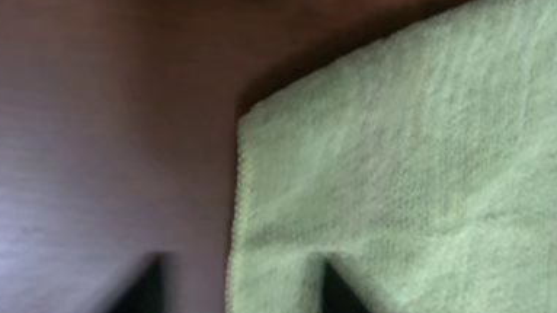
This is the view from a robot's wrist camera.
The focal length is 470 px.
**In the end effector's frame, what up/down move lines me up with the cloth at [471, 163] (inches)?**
down by 1.4 inches

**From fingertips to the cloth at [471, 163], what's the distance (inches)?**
about 5.5 inches

